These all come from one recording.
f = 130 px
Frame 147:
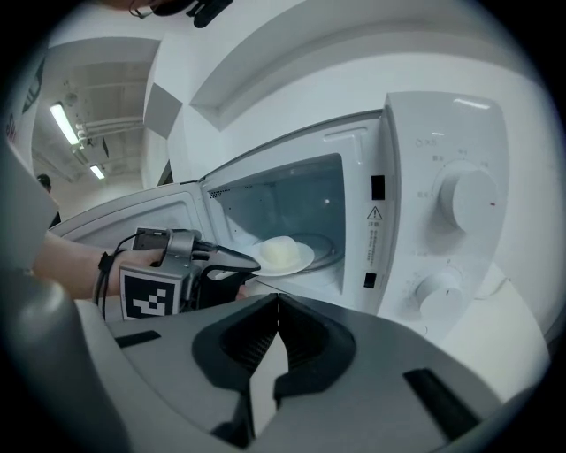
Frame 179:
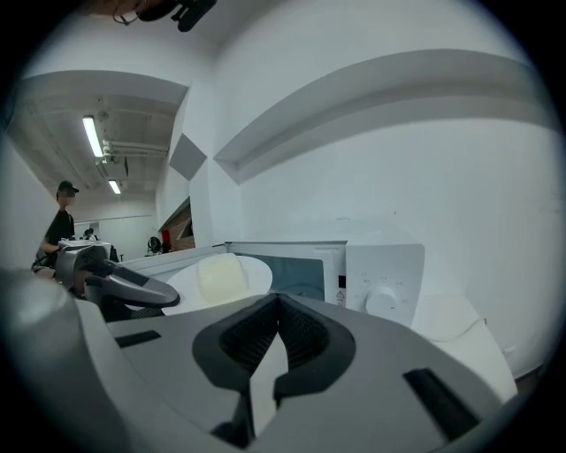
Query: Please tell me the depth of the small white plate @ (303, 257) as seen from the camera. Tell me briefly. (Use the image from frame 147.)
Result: The depth at the small white plate @ (303, 257) is 9.4 in.
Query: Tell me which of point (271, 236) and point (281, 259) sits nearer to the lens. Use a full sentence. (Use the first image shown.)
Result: Comparing point (271, 236) with point (281, 259), the nearer to the camera is point (281, 259).
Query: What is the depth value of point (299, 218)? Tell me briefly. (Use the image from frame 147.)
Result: Point (299, 218) sits 17.3 in from the camera.
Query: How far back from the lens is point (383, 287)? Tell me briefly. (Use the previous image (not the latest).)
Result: The range from the camera to point (383, 287) is 4.1 in.
